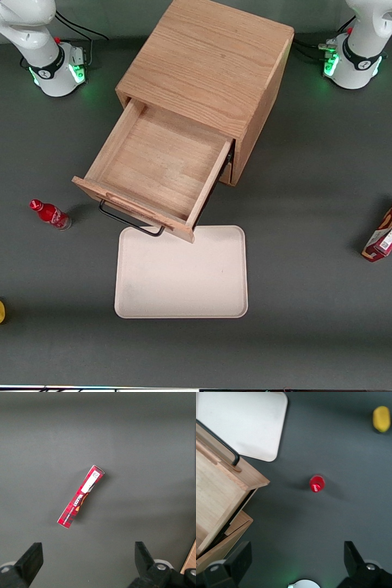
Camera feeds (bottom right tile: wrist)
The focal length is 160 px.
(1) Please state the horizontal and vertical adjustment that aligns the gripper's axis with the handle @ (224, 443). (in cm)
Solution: left by 19.8, then up by 13.9
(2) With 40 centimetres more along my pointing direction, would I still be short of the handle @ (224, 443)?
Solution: No.
